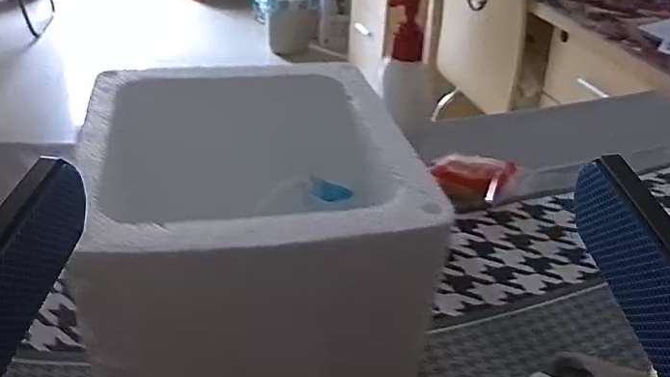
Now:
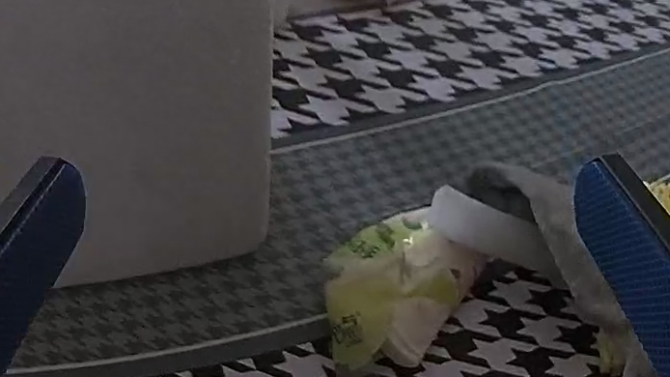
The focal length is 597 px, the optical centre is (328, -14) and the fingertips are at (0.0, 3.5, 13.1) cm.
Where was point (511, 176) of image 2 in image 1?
[585, 363]
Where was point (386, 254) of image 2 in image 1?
out of view
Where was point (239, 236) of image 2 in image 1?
out of view
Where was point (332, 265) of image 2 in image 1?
out of view
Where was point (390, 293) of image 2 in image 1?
out of view
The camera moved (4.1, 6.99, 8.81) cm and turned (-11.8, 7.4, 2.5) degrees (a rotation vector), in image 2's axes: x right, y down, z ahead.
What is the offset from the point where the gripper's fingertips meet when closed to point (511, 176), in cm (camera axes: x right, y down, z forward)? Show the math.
Match in image 1: (585, 363)
Lens distortion: too large to triangulate
Depth by eye ≈ 23.8 cm
Right of the camera ≈ 7.8 cm
Down from the camera ≈ 8.1 cm
From the fingertips = (right, down, depth) - fingertips = (7.8, 8.1, 23.8) - (0.0, 3.5, 13.1) = (7.8, 4.6, 10.7) cm
Between the fingers? no
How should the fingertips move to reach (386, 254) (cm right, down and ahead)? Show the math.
Match in image 1: out of view, so can't triangulate
Depth by eye ≈ 21.9 cm
Right of the camera ≈ 2.3 cm
Down from the camera ≈ 10.6 cm
From the fingertips = (right, down, depth) - fingertips = (2.3, 10.6, 21.9) - (0.0, 3.5, 13.1) = (2.3, 7.1, 8.8) cm
Between the fingers? no
